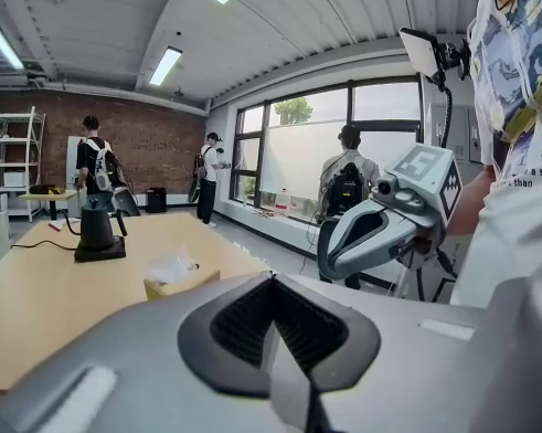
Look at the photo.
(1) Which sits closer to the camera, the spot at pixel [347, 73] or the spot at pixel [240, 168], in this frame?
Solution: the spot at pixel [347, 73]
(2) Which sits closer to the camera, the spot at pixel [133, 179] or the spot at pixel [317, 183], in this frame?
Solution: the spot at pixel [317, 183]
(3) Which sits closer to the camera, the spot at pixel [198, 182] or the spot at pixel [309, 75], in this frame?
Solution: the spot at pixel [309, 75]
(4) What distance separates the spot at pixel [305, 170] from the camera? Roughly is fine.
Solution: 2.6 meters
